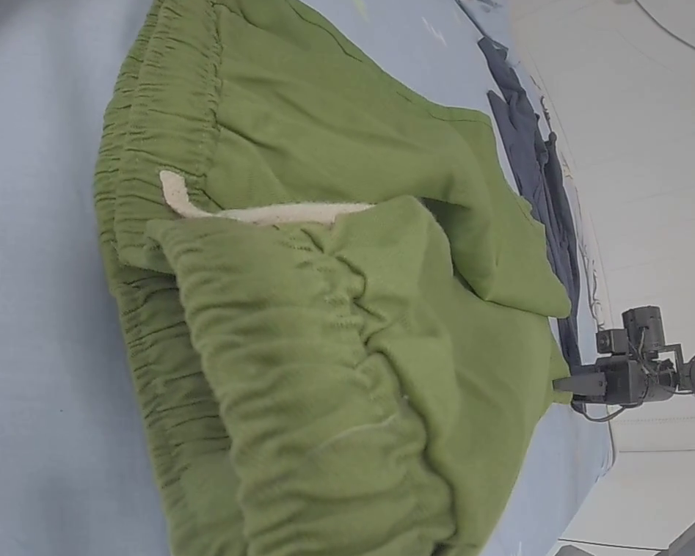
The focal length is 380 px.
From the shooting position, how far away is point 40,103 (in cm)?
10.9

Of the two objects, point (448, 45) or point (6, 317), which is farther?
point (448, 45)

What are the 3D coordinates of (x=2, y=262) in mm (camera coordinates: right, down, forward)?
(-101, -11, 87)

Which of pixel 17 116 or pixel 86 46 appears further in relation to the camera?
pixel 86 46

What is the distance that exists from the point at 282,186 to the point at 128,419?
108 millimetres

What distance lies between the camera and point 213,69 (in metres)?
0.153

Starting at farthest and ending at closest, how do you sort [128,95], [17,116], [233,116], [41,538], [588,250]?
[588,250]
[233,116]
[128,95]
[17,116]
[41,538]

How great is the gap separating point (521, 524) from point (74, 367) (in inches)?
16.03

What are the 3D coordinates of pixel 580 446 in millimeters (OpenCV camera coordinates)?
(413, 259, 571)

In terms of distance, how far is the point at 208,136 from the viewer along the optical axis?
0.454ft

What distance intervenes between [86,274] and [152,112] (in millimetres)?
64

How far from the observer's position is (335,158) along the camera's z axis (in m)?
0.184

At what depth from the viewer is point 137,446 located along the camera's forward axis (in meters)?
0.100

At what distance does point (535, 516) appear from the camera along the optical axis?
14.00 inches

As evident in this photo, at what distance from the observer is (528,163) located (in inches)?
24.25

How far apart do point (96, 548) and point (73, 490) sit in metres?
0.020

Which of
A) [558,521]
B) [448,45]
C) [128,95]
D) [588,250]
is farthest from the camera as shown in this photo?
[588,250]

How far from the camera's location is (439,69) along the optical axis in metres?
0.447

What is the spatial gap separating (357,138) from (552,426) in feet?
1.422

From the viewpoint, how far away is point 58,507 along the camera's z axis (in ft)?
0.245

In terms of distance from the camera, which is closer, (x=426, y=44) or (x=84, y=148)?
(x=84, y=148)

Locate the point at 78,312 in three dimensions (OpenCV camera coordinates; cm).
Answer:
(-8.3, 0.7, 10.0)

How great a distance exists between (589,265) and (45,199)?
109.8 cm
